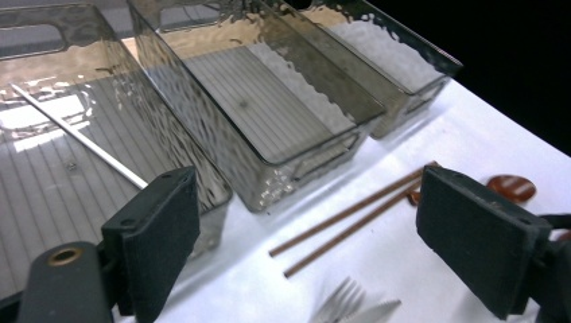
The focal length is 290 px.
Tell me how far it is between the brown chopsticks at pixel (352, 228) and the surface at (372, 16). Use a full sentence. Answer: distance from the brown chopsticks at pixel (352, 228) to the surface at (372, 16) is roughly 0.357 m
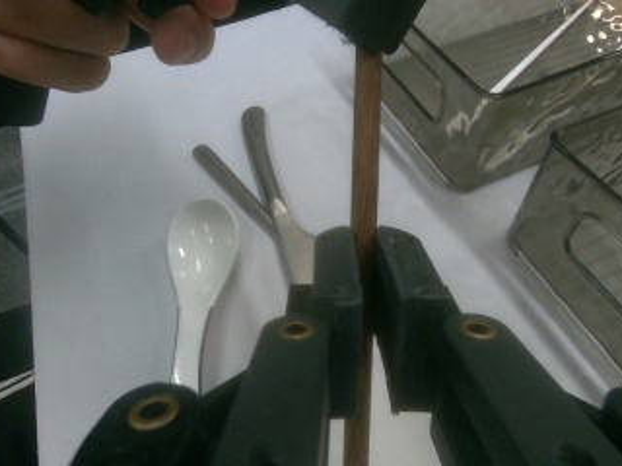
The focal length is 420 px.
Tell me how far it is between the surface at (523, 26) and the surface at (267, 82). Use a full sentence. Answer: distance from the surface at (523, 26) to the surface at (267, 82) is roughly 0.235 m
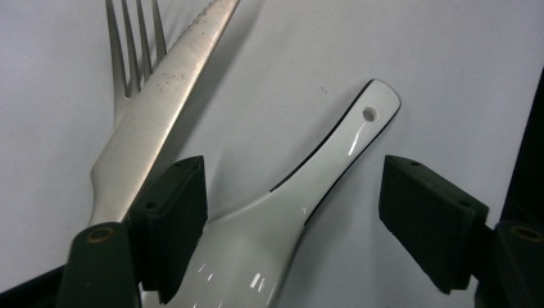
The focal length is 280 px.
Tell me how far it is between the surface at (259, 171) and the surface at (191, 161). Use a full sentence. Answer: distance from the surface at (259, 171) to the surface at (191, 161) is roughly 0.035 m
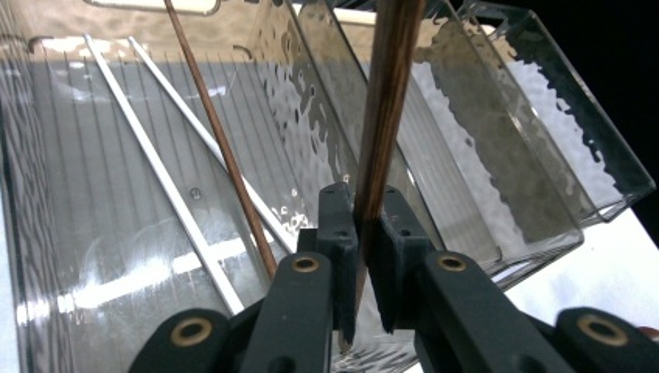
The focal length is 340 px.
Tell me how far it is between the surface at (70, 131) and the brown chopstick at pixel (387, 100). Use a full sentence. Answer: distance from the surface at (70, 131) to the brown chopstick at pixel (387, 100) is roughly 0.214 m
